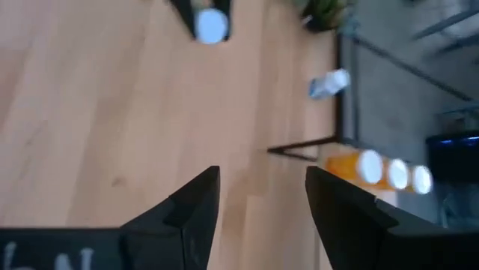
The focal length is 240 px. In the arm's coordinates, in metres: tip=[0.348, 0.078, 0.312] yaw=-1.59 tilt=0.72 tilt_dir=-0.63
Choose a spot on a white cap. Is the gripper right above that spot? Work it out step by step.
White cap: at (368, 165)
Going straight down, the gripper lands at: (157, 183)
Gap right in the picture ≈ 0.246 m
Gap up in the picture ≈ 0.025 m
Picture right, in the arm's axes = (cos(yaw), sin(yaw)) = (cos(-1.59), sin(-1.59)) = (-0.019, -1.000)
Picture up, in the arm's axes = (-sin(yaw), cos(yaw)) = (1.000, -0.019)
Move = gap right * picture right + gap up * picture up = 0.246 * (-0.019, -1.000) + 0.025 * (1.000, -0.019) = (0.020, -0.246) m
Target = tip + move = (0.348, 0.078) + (0.020, -0.246) = (0.368, -0.168) m
Distance to move = sqrt(0.020^2 + (-0.246)^2) = 0.247 m
Lined up (within 0.02 m)? 0.247 >= 0.02, so no
